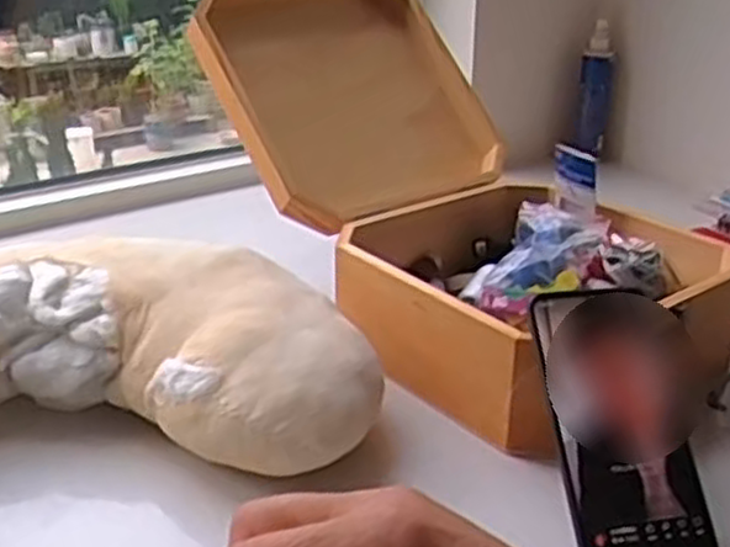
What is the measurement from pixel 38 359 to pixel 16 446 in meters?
0.073

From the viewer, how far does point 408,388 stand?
2.053 feet

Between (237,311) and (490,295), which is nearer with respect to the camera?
(237,311)

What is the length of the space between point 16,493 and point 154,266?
17.3 cm

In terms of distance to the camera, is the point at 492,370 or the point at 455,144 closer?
the point at 492,370

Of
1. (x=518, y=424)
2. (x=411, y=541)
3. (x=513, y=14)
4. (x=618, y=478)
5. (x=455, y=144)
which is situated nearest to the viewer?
(x=411, y=541)

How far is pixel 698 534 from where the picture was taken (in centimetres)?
47.0

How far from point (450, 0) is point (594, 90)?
0.217 meters

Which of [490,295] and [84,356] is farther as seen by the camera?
[490,295]

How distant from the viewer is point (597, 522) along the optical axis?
462mm

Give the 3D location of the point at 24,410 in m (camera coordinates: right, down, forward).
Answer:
(-0.226, 0.091, 0.597)

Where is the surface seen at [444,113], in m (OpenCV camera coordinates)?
(0.077, -0.154, 0.853)

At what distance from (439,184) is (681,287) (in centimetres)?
23.5

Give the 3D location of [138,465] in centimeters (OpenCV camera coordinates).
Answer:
(-14.8, 12.6, 58.8)

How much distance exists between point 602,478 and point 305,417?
16.6 centimetres

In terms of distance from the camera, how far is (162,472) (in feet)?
1.921

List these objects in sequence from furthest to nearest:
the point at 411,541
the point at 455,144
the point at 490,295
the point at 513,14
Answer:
the point at 513,14, the point at 455,144, the point at 490,295, the point at 411,541

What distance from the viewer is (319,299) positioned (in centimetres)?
58.9

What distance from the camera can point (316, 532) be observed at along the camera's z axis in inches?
9.85

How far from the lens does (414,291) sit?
1.933ft

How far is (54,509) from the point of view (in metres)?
0.591

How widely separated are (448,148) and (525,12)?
12.47 inches

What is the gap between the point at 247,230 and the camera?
1.235m
